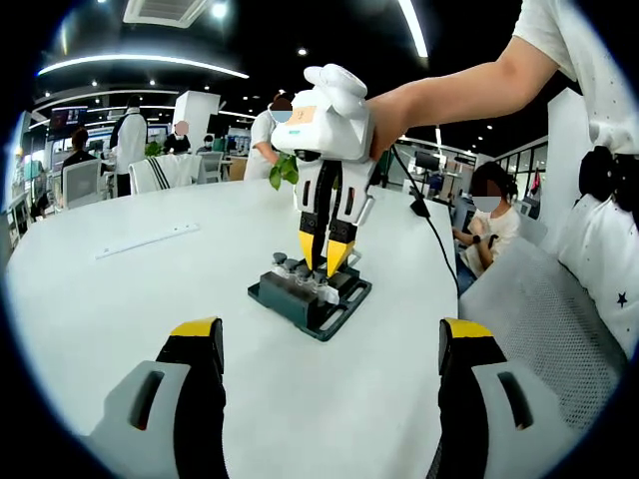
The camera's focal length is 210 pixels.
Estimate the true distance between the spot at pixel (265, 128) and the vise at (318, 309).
Approx. 1494 millimeters.
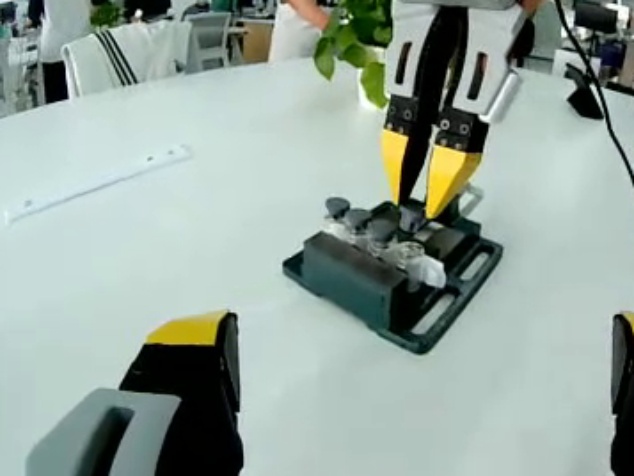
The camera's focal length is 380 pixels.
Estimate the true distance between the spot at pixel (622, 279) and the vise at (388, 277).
Approx. 240 millimeters.
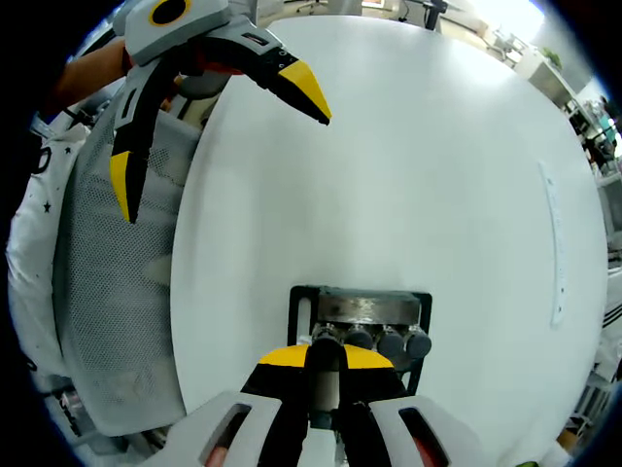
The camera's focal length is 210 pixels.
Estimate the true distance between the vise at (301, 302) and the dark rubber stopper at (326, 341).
Approx. 75 millimeters.
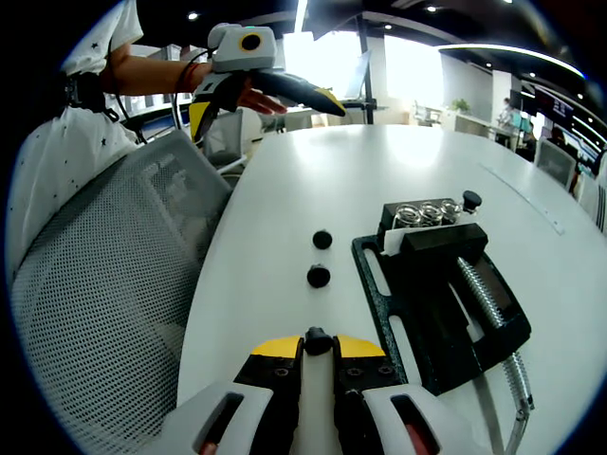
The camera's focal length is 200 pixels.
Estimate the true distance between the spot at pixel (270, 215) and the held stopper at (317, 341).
Approx. 173 millimeters.
